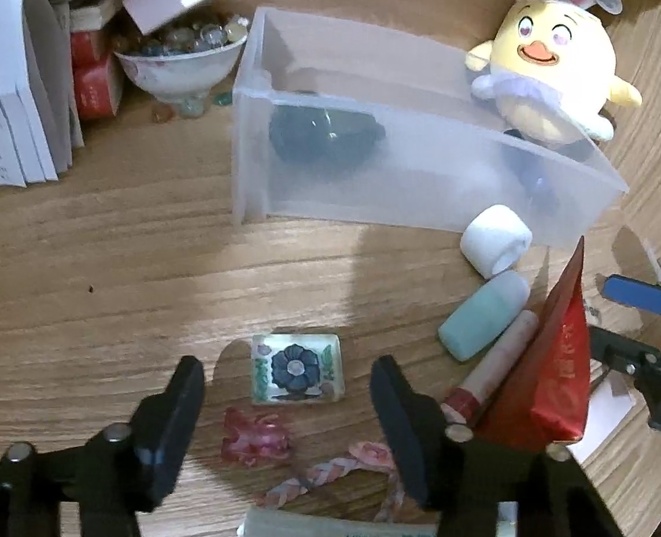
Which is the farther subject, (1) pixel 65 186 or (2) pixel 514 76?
(2) pixel 514 76

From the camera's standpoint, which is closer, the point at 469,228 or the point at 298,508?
the point at 298,508

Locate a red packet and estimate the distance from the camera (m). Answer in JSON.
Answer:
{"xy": [556, 363], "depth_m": 0.107}

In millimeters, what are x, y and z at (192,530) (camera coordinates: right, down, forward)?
(-46, 93, 93)

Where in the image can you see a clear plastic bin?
(402, 184)

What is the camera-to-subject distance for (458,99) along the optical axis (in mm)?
295

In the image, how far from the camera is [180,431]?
78 mm

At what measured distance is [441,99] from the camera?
293 mm

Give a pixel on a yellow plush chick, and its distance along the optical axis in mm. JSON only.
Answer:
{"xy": [553, 74], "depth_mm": 264}

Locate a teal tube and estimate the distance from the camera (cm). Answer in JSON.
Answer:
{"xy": [483, 322], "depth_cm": 16.3}

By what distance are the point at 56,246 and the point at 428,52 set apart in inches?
11.97

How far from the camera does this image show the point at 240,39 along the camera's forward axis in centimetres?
22.4

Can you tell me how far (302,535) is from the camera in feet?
0.28

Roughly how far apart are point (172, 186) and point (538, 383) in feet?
0.67

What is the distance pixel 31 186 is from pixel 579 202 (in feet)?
1.18

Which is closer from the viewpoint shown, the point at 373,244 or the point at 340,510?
the point at 340,510

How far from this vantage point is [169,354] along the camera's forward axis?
132 mm

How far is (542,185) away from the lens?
0.580 ft

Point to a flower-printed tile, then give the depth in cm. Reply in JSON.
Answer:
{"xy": [295, 370], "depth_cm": 12.8}

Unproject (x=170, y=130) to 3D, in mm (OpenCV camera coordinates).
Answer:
(-112, -100, 221)

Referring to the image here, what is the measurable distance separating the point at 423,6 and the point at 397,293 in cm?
33.5

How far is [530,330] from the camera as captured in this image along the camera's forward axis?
163 millimetres
